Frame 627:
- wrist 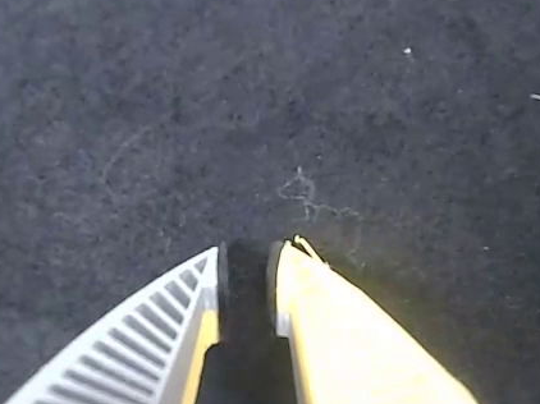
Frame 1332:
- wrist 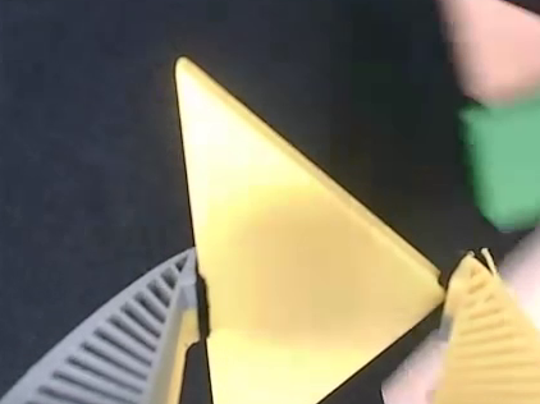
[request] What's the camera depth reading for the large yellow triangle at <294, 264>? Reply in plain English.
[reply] 0.12 meters.
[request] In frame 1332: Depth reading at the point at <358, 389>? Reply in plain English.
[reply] Approximately 0.22 meters.
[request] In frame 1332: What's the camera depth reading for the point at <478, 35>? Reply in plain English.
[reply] I'd say 0.15 meters.
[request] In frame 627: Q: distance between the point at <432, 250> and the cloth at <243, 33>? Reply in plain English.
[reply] Around 0.06 meters, point to point.
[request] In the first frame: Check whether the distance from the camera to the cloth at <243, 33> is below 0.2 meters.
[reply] Yes.
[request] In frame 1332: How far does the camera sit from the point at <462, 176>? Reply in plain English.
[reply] Approximately 0.17 meters.
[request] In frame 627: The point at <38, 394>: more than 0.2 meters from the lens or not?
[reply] No.
